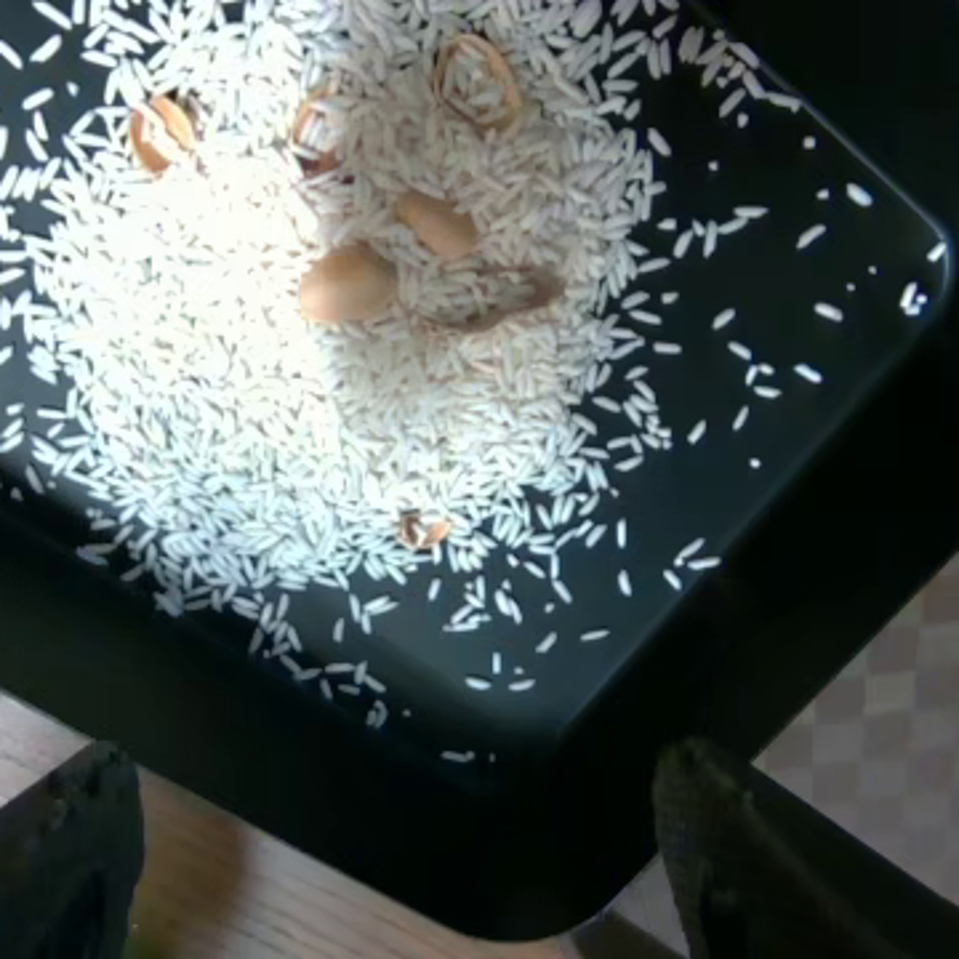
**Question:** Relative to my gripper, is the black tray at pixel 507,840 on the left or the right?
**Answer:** right

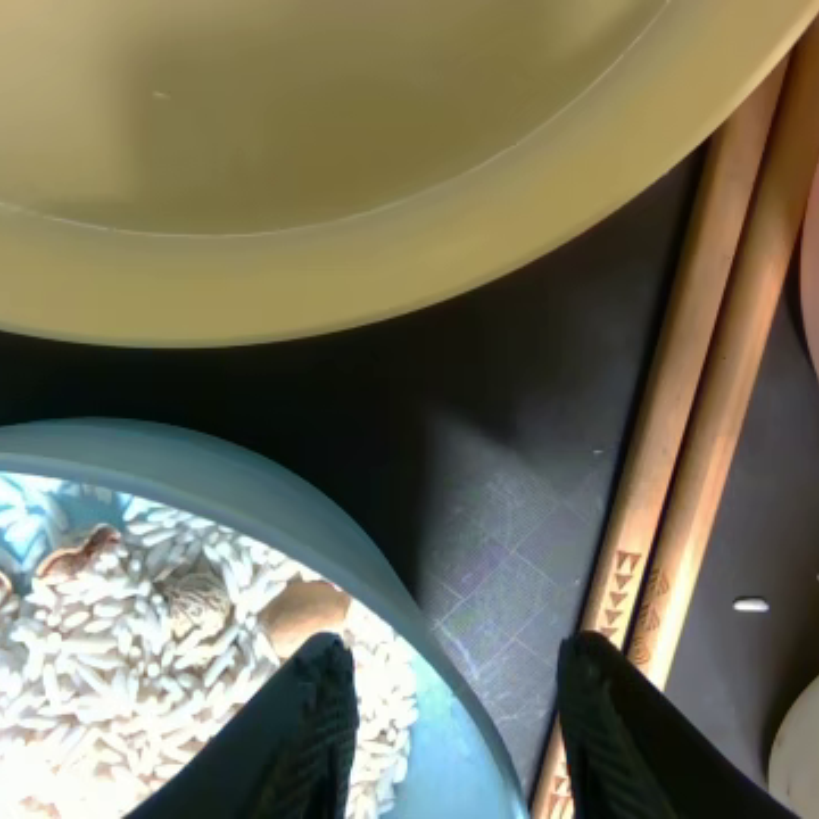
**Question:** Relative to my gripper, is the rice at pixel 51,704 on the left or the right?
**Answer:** left

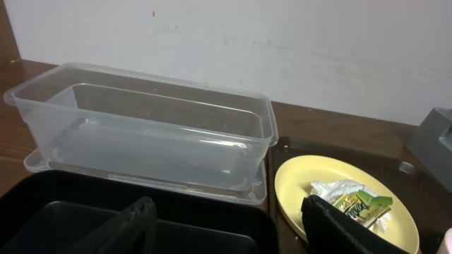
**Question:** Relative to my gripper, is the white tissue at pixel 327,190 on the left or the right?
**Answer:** right

